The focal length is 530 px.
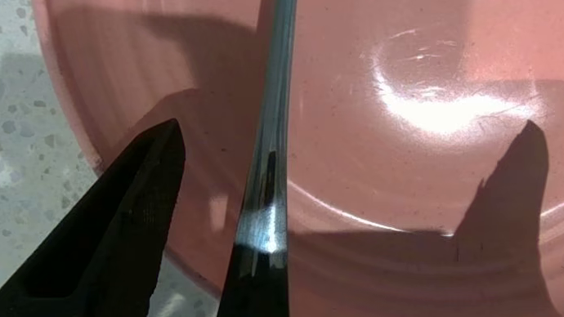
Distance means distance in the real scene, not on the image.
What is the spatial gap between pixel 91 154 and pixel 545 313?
11.5cm

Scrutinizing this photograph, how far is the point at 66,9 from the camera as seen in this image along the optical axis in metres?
0.12

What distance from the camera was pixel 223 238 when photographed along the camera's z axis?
0.13 meters

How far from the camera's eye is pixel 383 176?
14.1 centimetres

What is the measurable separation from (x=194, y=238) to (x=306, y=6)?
65 millimetres

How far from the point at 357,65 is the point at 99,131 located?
0.214 feet

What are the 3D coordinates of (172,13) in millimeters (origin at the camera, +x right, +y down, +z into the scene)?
(-27, -36, 137)

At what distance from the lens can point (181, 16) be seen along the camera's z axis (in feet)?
0.45

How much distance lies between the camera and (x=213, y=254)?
127 millimetres

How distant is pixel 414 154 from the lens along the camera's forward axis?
0.14 m

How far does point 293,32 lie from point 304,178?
3.8cm

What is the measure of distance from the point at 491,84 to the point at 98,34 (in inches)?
3.93

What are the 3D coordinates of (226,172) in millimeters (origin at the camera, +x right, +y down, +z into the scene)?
(-14, 4, 139)

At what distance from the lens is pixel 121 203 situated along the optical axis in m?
0.09

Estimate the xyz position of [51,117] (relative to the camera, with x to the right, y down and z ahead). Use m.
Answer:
(-0.060, -0.011, 0.149)

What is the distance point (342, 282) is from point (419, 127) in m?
0.05

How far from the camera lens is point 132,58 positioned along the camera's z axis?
5.26 inches

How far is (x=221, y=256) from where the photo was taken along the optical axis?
0.13 m
